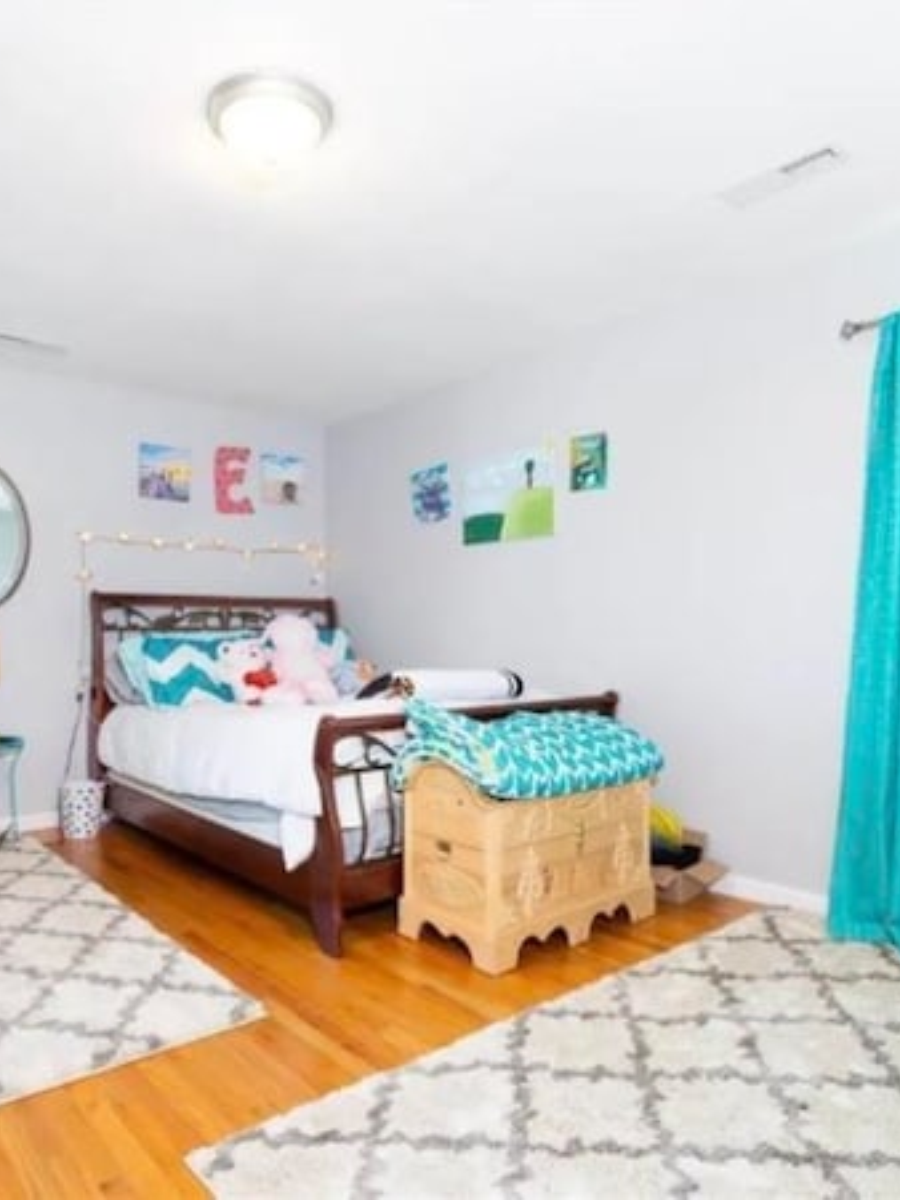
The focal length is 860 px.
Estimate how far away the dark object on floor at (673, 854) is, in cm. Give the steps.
Edge pixels: (649, 852), (701, 857)
Actual size ≈ 19.7 cm
Size in pixels = sqrt((701 - 649)^2 + (857 - 852)^2) = 52 px
Distance = focal length * actual size / size in pixels = 860 * 19.7 / 52 = 325.8 cm
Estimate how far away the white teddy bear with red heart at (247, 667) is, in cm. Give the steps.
Edge pixels: (247, 638), (247, 705)
Actual size ≈ 32.3 cm
Size in pixels = 705 - 638 = 67 px
Distance = focal length * actual size / size in pixels = 860 * 32.3 / 67 = 414.6 cm
